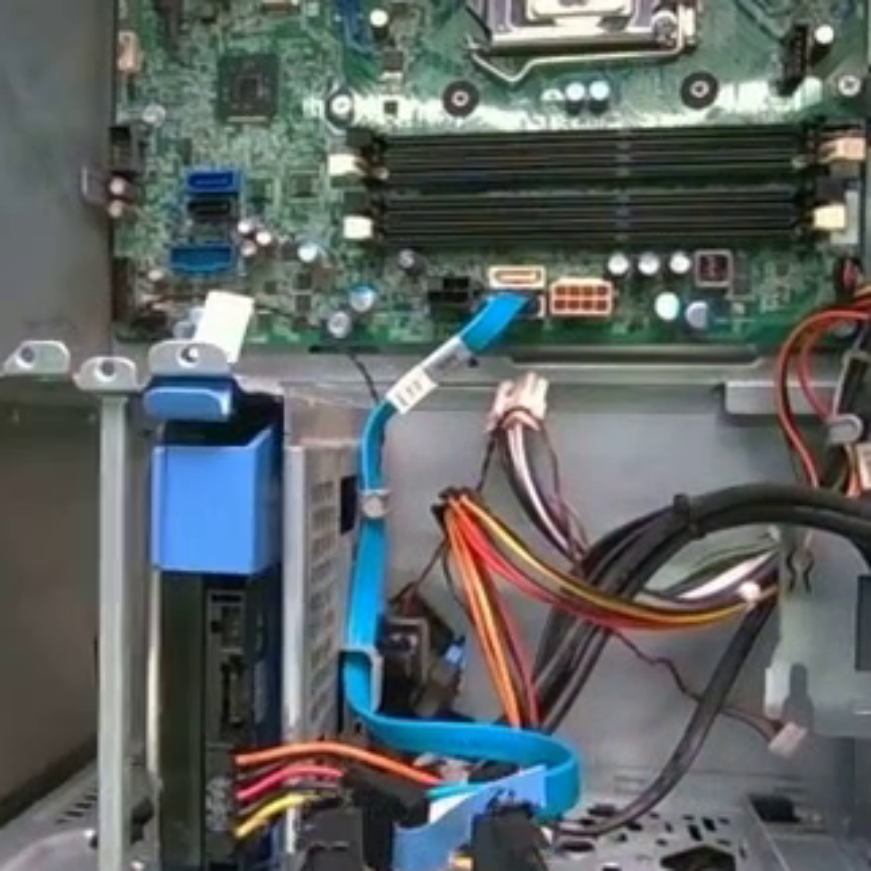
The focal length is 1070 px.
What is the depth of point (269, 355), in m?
0.369
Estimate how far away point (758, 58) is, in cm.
33.6
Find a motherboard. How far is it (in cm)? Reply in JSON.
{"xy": [463, 39], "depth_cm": 35.4}
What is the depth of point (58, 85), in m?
0.343
